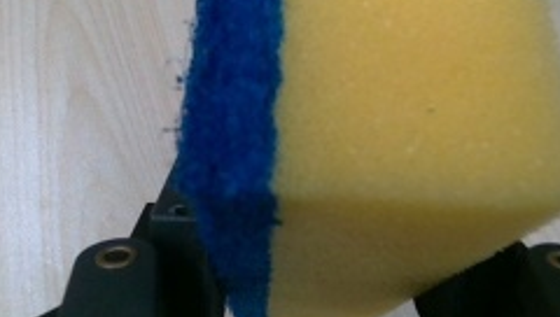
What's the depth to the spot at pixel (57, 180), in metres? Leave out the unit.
0.17
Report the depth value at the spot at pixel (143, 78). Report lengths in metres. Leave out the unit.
0.19
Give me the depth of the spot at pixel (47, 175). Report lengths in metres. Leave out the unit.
0.17
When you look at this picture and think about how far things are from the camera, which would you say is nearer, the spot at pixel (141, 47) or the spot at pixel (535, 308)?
spot at pixel (535, 308)
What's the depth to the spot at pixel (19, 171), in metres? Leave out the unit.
0.17
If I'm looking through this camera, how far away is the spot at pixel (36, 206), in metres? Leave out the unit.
0.17
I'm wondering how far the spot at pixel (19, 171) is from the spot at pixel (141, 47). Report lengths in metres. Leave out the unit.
0.06
